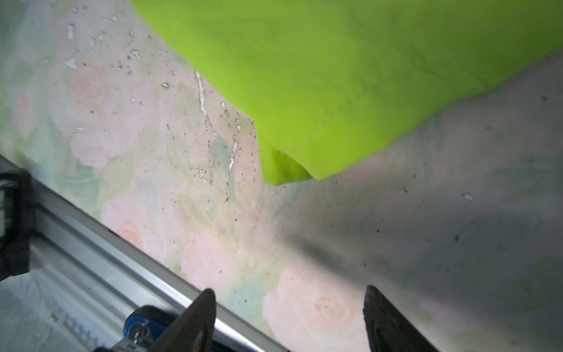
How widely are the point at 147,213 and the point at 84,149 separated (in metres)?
0.087

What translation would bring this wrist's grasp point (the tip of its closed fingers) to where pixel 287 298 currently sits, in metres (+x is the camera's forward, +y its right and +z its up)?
(0.053, 0.002, -0.030)

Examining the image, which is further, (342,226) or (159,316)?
(159,316)

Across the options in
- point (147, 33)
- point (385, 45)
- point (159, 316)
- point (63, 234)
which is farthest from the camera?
point (63, 234)

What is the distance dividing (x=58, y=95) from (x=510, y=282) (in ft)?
1.210

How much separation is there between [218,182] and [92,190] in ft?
0.454

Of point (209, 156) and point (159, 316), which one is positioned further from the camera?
point (159, 316)

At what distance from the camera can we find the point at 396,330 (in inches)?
2.63

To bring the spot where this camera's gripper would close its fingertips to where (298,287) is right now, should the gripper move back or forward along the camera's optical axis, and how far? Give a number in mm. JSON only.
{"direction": "forward", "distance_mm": 50}

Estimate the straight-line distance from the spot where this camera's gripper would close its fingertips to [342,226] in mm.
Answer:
58

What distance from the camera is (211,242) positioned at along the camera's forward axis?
16.0cm

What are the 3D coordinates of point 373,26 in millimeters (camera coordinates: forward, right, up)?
(101, 45, 75)

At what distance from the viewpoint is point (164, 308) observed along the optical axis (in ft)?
0.597

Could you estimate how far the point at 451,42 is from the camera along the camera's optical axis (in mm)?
100

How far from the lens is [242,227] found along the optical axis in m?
0.150

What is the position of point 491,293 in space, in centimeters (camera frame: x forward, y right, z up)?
(11.3, 11.7, -5.9)

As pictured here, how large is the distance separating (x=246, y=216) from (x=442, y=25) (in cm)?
15.4

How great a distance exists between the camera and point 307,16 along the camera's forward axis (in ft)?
0.338

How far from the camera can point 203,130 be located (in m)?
0.150

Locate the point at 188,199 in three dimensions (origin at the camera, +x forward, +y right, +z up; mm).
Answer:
(161, -79, -13)

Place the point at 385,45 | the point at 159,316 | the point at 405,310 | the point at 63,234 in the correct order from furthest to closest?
the point at 63,234 > the point at 159,316 > the point at 405,310 > the point at 385,45

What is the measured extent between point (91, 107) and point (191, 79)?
0.108 m

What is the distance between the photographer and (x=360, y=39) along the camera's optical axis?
0.101 m

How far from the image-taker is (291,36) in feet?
0.344

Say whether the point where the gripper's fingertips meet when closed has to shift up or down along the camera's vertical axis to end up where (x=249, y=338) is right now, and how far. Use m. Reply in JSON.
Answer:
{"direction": "down", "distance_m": 0.068}

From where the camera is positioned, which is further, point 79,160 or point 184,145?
point 79,160

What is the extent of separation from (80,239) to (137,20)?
7.96 inches
